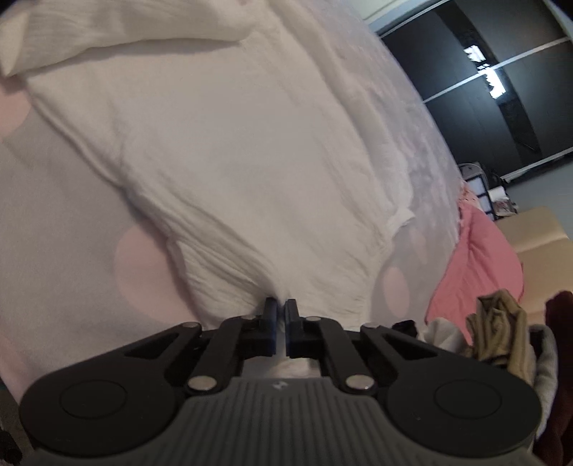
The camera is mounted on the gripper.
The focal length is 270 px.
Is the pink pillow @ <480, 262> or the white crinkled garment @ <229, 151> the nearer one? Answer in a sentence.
Of the pink pillow @ <480, 262> and the white crinkled garment @ <229, 151>, the camera is closer to the white crinkled garment.

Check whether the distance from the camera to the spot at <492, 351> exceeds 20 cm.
No.

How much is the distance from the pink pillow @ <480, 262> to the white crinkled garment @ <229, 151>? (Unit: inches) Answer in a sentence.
The segment joining the pink pillow @ <480, 262> and the white crinkled garment @ <229, 151> has a length of 28.5 in.

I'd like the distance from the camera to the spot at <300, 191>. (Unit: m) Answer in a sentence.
From where the picture was taken, the spot at <300, 191> is about 0.231 m away.

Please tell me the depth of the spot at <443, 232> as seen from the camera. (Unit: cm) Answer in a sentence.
The depth of the spot at <443, 232> is 59.1 cm.

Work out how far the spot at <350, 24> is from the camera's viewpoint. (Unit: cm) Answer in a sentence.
From where the picture was taken, the spot at <350, 24> is about 76.1 cm away.

